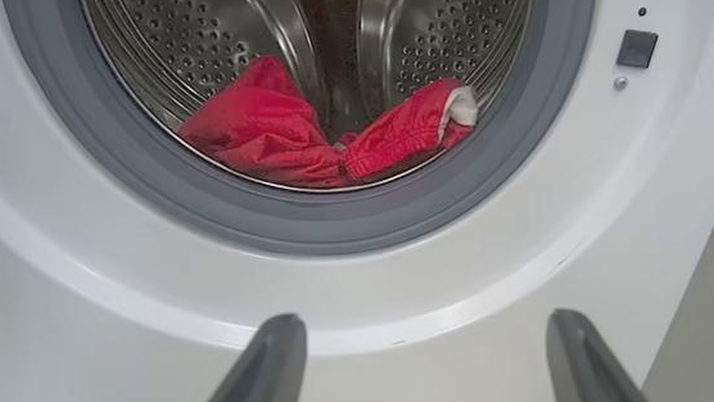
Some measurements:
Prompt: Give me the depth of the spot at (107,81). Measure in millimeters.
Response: 411 millimeters.

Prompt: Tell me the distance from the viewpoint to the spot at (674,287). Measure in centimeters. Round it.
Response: 44 centimeters.

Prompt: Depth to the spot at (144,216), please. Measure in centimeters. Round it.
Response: 44 centimeters.

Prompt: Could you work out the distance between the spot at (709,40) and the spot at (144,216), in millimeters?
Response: 381 millimeters.

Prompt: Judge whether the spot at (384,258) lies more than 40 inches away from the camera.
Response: Nope.

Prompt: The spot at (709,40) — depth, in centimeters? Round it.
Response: 37 centimeters.

